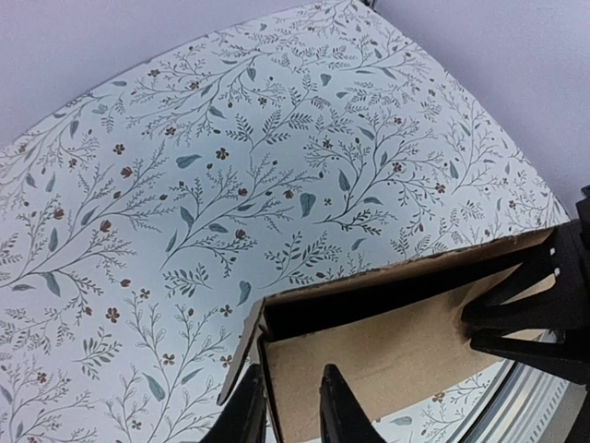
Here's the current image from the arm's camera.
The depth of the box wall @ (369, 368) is 150 millimetres.
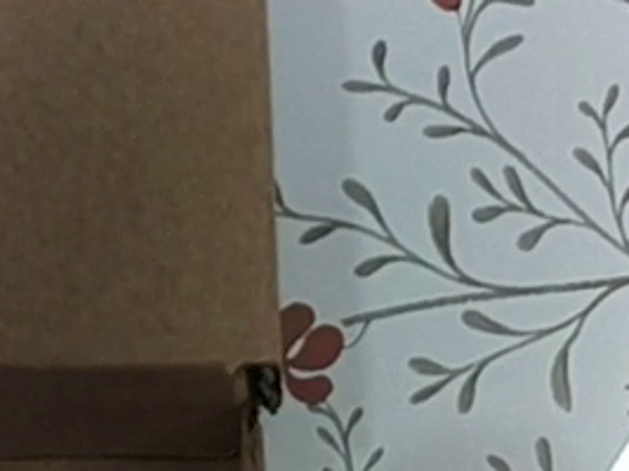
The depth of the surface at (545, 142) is 147 millimetres.
